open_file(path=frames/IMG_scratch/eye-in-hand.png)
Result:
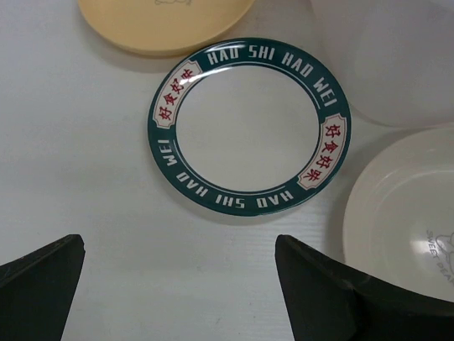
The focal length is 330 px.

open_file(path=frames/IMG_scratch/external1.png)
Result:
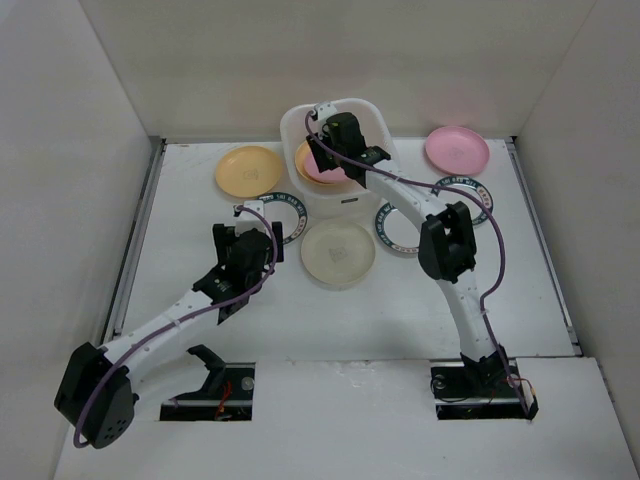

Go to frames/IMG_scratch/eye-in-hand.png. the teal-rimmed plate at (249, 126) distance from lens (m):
0.309
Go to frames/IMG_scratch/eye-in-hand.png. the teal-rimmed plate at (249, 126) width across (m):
0.180
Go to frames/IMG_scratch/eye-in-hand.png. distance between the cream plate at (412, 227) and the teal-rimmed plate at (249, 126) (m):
0.163
